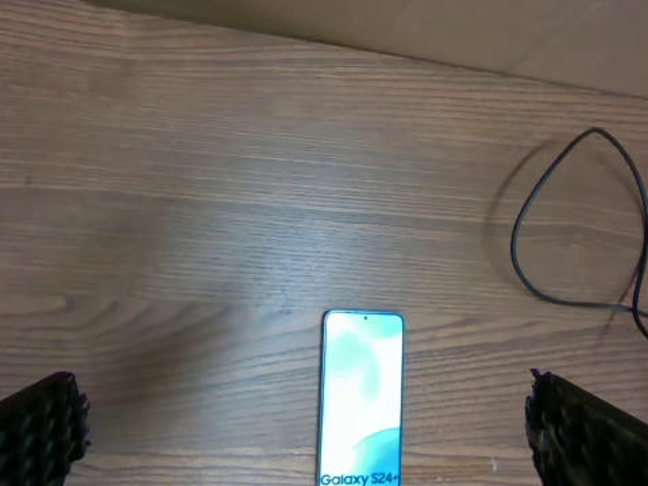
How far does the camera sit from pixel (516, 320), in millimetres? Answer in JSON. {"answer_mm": 448}
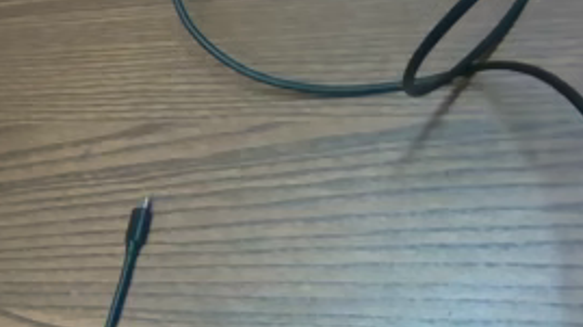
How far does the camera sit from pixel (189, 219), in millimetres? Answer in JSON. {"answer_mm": 388}
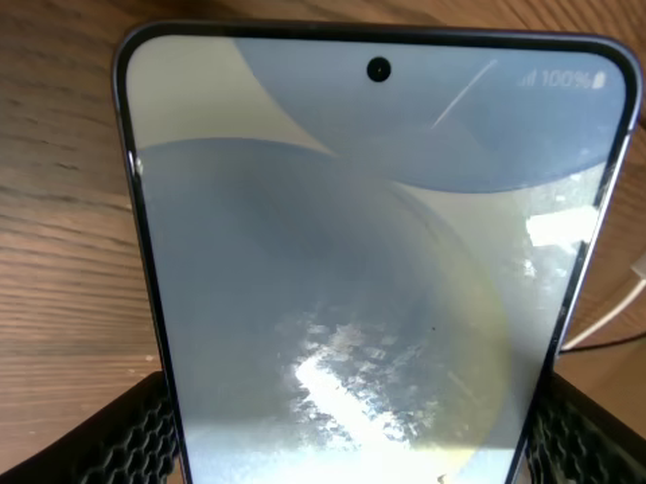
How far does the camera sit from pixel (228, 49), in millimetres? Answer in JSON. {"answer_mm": 61}
